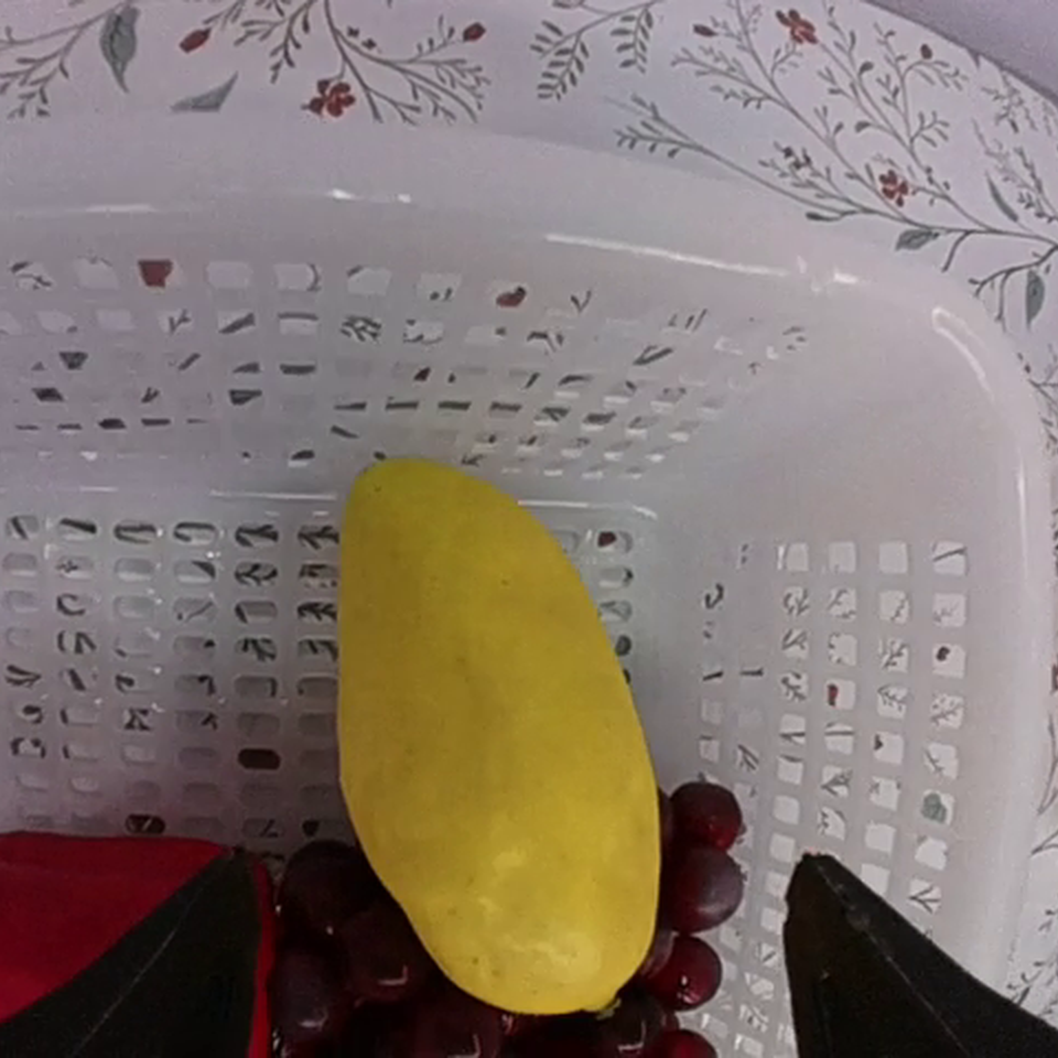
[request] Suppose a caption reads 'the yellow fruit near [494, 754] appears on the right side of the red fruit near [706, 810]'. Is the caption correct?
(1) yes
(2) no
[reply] 2
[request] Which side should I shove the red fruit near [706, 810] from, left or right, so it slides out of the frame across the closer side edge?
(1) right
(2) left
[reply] 2
